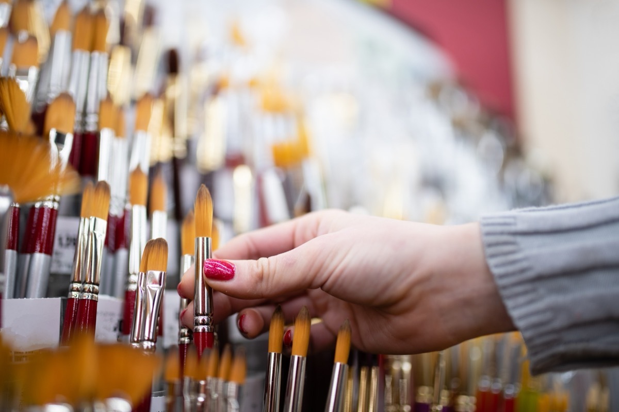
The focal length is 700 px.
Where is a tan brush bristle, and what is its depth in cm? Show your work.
Pixel: (204, 212)
Opposite edges: (203, 185), (204, 236)
Apparent size = sqrt((204 - 203)^2 + (236 - 185)^2) = 51 px
Real size ≈ 2.7 cm
Distance = focal length * real size / apparent size = 700 * 2.7 / 51 = 37.1 cm
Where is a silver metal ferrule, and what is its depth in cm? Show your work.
Pixel: (202, 289)
Opposite edges: (201, 237), (204, 331)
Apparent size = sqrt((204 - 201)^2 + (331 - 237)^2) = 94 px
Real size ≈ 4.8 cm
Distance = focal length * real size / apparent size = 700 * 4.8 / 94 = 35.7 cm
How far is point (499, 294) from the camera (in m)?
0.376
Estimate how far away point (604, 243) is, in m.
0.367
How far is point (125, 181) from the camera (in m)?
0.431
